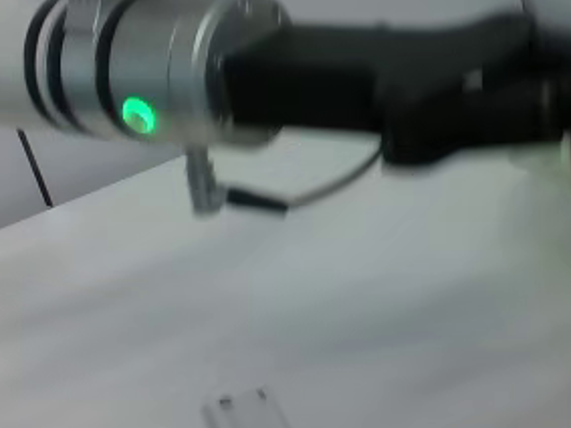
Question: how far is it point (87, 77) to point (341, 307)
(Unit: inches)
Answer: 7.7 inches

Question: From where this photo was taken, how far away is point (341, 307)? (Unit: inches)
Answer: 23.2 inches

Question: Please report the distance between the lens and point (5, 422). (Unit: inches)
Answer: 23.1 inches

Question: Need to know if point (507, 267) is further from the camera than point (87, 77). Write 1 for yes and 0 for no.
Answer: 1

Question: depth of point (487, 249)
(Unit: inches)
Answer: 23.7 inches

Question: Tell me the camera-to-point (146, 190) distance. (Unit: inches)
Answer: 33.5 inches

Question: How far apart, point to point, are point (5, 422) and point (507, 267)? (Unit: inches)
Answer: 9.6 inches

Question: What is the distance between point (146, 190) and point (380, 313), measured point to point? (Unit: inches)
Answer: 12.5 inches

